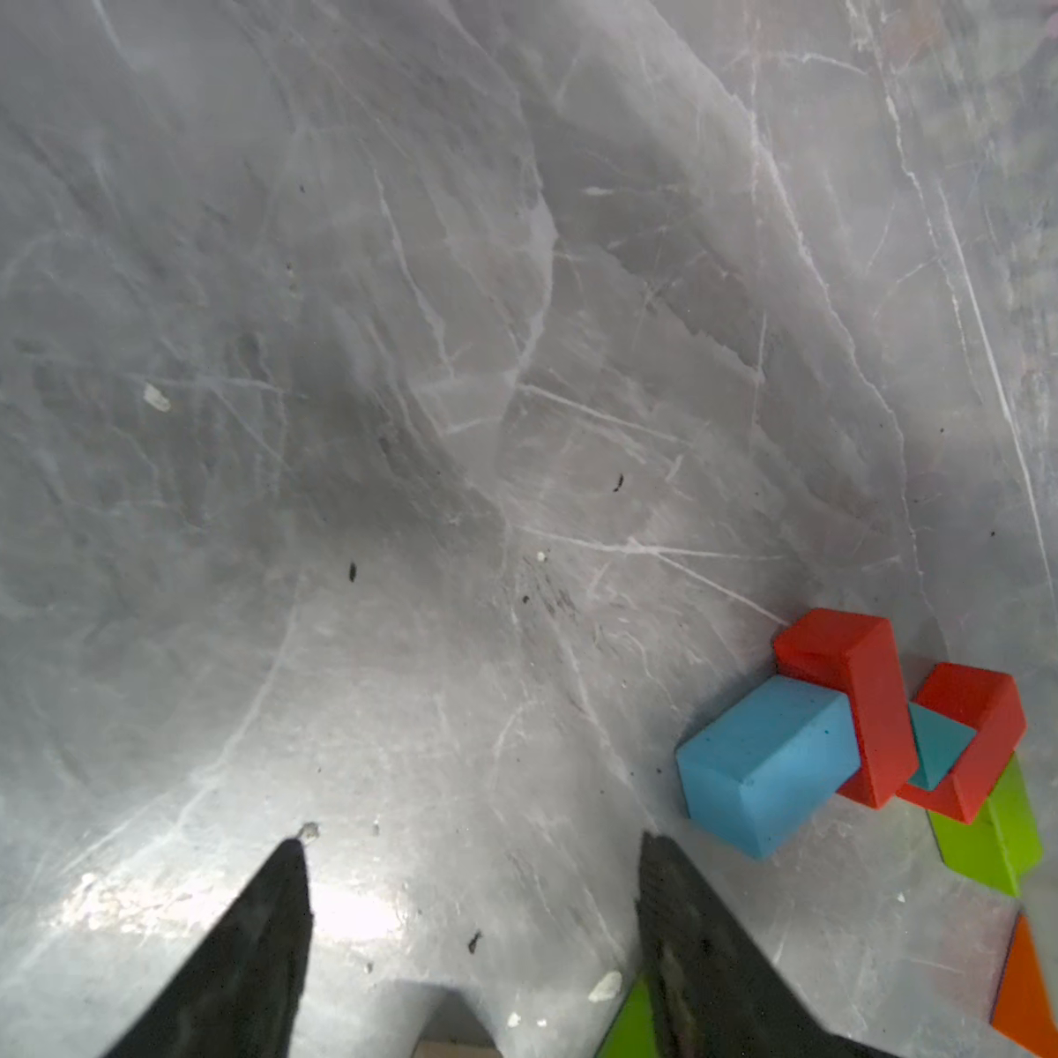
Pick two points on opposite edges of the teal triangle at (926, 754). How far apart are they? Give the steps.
Physical span ≈ 2.7 cm
Edges: (913, 785), (943, 717)
Span in pixels = √((943 - 913)² + (785 - 717)²) = 74 px
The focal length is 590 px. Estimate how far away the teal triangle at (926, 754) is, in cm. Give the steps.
Distance = focal length · physical span / span in pixels = 590 · 2.7 / 74 = 21.5 cm
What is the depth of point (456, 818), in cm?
16.6
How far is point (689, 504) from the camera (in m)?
0.205
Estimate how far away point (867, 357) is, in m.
0.252
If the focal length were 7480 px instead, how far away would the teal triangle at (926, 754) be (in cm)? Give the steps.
Distance = focal length · physical span / span in pixels = 7480 · 2.7 / 74 = 272.9 cm
